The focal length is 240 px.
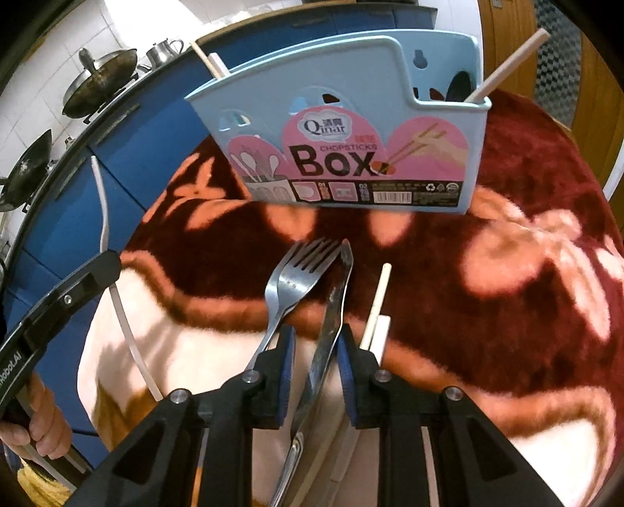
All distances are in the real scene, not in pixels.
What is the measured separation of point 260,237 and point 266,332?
0.07 metres

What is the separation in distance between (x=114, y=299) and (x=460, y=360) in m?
0.20

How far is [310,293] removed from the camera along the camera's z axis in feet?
0.46

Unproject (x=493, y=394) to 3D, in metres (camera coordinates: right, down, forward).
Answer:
(0.091, 0.062, 0.082)

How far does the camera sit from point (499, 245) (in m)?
0.12

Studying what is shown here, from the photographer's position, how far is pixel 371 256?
14.1cm

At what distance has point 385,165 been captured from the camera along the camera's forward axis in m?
0.13

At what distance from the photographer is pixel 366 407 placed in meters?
0.07

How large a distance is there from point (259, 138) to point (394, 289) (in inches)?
4.90

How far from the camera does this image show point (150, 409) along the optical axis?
131mm

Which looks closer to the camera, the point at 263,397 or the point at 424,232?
the point at 263,397

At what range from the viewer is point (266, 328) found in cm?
13.8

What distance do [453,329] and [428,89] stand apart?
6.22 inches

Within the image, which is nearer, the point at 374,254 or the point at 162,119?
the point at 374,254

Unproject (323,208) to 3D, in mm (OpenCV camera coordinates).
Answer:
(8, -46, 173)

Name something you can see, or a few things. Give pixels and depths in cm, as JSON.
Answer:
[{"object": "chopstick", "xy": [376, 300], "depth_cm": 12.2}, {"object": "box", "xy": [351, 129], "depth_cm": 11.2}, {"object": "metal knife", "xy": [332, 308], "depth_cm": 13.1}, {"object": "metal fork", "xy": [296, 277], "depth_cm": 13.9}]

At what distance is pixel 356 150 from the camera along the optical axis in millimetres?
124

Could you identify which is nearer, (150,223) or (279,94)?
(279,94)
